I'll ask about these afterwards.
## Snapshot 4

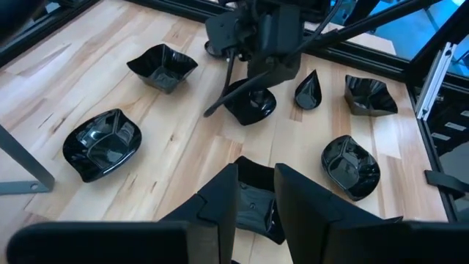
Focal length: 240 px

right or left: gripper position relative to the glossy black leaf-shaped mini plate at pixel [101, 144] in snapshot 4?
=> Right
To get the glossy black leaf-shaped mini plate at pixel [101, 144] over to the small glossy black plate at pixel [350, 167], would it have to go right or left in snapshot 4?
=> Right
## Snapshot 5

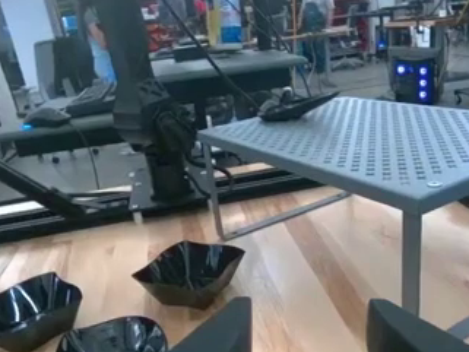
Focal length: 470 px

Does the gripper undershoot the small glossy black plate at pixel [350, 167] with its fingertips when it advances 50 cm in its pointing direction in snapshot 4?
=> No
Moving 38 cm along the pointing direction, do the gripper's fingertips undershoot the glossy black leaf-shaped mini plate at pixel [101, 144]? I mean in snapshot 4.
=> No
